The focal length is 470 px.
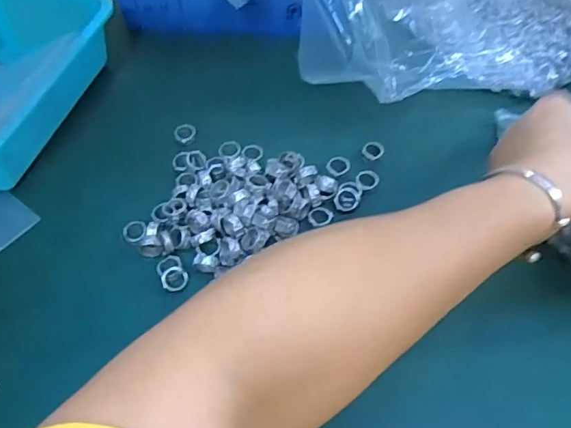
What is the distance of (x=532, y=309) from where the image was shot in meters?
0.38

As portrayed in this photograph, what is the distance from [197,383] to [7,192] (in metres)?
0.40

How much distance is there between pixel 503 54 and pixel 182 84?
35.5cm

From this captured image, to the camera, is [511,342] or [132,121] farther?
[132,121]

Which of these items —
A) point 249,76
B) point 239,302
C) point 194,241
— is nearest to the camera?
point 239,302

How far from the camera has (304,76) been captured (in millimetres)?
475

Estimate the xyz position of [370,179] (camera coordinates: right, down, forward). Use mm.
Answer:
(81, -32, 449)

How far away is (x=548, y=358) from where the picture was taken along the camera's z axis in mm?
359

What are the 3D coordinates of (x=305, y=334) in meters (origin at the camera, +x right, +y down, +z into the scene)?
(0.008, 0.047, 0.175)

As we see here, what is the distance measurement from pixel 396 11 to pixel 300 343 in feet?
1.39

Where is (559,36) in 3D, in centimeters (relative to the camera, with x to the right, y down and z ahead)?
(28.8, -18.5, 51.3)

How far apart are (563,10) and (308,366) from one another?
53.2 cm

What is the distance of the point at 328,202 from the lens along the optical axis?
1.437ft

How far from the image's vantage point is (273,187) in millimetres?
430

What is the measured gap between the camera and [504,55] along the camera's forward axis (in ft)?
1.68

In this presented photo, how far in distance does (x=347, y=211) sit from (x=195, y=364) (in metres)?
0.30

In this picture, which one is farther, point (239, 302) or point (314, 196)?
point (314, 196)

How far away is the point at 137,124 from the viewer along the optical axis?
521 mm

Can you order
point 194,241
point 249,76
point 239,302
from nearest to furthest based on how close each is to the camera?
point 239,302
point 194,241
point 249,76

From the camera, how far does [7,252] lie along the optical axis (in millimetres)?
419

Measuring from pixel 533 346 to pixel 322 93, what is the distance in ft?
1.12

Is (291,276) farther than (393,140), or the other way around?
(393,140)

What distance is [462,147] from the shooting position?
1.497ft
